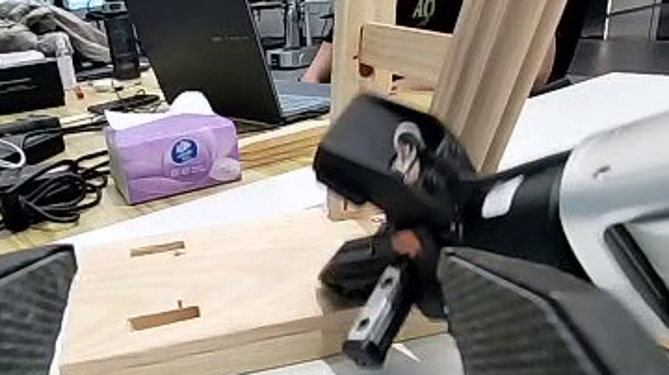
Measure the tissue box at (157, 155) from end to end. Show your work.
Real span ≈ 12.9 cm
Edges: (112, 165), (237, 138)
Span in pixels = √((237 − 112)² + (165 − 138)²) = 128 px
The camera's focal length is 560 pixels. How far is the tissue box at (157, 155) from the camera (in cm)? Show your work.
Depth = focal length × real span / span in pixels = 560 × 12.9 / 128 = 56.4 cm
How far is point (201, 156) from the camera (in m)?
0.568
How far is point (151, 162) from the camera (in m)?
0.550
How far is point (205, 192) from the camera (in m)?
0.573
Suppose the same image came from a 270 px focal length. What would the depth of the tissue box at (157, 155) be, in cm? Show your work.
Depth = focal length × real span / span in pixels = 270 × 12.9 / 128 = 27.2 cm
